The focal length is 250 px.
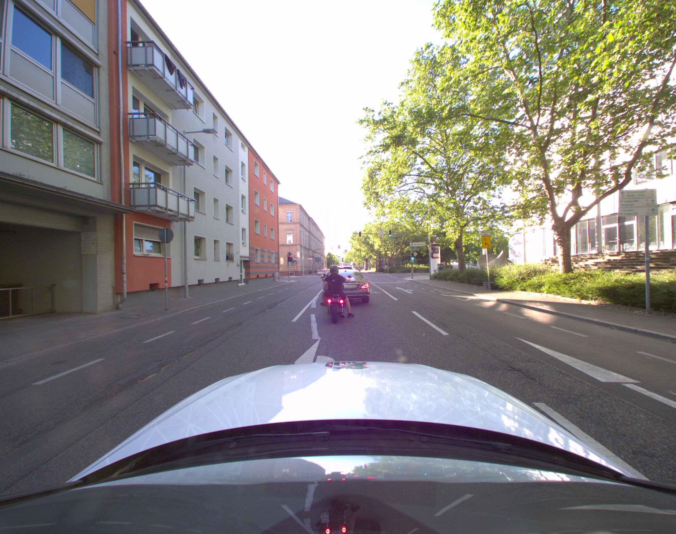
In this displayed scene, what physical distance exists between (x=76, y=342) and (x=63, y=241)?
5.58 m

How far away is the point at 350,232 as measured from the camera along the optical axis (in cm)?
7556

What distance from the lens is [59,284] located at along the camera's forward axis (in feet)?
29.8

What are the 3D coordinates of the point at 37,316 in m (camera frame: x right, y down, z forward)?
(-9.87, 1.64, 8.19)

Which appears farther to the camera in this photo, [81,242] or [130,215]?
[130,215]

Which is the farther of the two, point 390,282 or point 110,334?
point 390,282

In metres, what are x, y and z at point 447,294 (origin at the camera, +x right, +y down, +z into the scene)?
(5.62, 1.55, 13.60)

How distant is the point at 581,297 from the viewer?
9541 mm

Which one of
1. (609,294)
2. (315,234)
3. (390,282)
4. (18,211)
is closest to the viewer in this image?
(18,211)

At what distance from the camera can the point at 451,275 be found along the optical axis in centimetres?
2119

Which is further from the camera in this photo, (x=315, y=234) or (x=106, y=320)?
(x=315, y=234)

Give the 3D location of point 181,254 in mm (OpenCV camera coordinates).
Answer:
(-8328, -568, 13080)

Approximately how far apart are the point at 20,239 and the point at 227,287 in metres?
10.1

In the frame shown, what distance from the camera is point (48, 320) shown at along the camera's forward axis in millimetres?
7669

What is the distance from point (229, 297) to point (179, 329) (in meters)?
7.42

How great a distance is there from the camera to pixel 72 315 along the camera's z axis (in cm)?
840

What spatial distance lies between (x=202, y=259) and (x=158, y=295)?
367 cm

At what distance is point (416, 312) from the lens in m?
8.32

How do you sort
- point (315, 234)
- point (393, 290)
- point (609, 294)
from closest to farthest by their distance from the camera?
point (609, 294), point (393, 290), point (315, 234)

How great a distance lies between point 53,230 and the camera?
9030 millimetres

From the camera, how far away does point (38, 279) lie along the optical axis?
908 cm

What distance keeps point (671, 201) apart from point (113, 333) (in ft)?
100

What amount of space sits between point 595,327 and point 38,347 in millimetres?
12915
